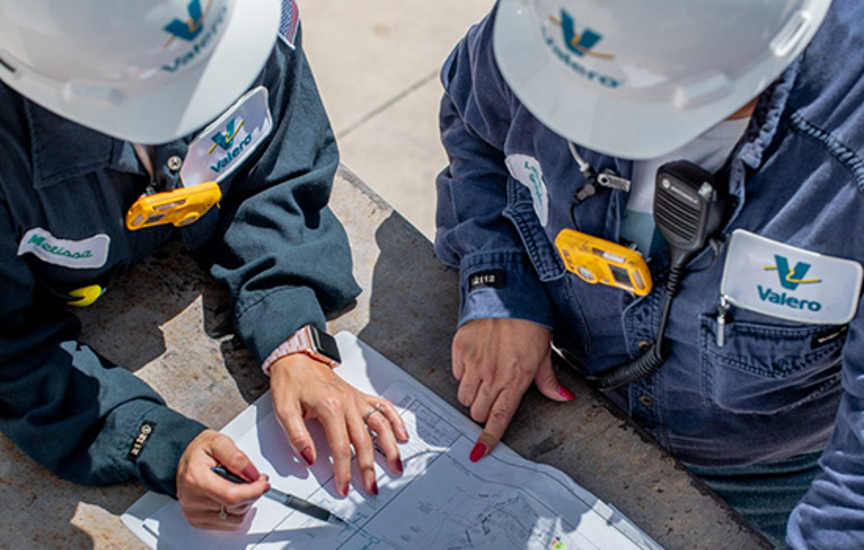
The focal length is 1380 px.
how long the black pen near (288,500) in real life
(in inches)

5.3 inches

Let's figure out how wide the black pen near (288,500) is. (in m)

0.010 meters

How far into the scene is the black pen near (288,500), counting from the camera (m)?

1.281 meters

